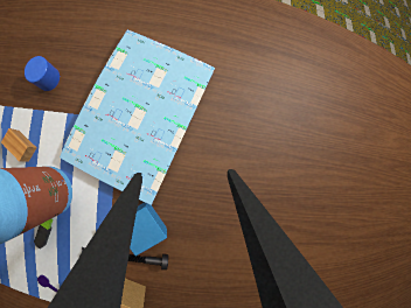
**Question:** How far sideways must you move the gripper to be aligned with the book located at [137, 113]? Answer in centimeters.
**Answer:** Around 5.6 cm left.

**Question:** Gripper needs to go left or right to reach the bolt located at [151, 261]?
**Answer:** Pretty sure it's left.

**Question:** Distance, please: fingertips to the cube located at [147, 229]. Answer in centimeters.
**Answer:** It's 18.2 cm.

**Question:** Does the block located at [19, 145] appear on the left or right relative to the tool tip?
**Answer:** Hmm, left.

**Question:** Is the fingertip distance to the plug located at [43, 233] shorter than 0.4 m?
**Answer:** Yes

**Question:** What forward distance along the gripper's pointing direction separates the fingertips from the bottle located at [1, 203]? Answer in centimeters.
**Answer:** Around 2.8 cm to go.

